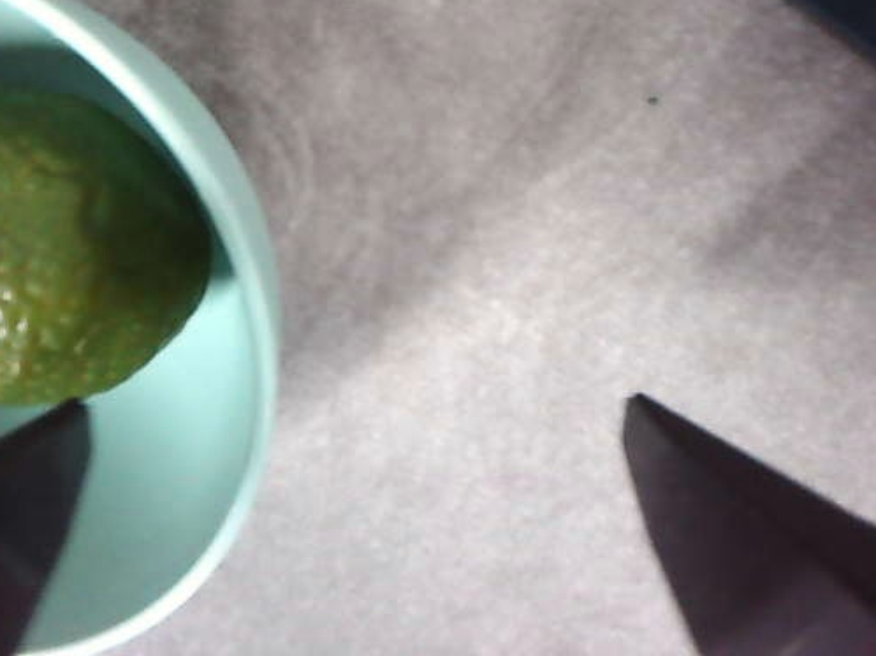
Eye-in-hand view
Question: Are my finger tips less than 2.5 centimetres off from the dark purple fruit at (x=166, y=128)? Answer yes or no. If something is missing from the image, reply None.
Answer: None

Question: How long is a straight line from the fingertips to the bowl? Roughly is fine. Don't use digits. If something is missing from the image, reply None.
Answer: four centimetres

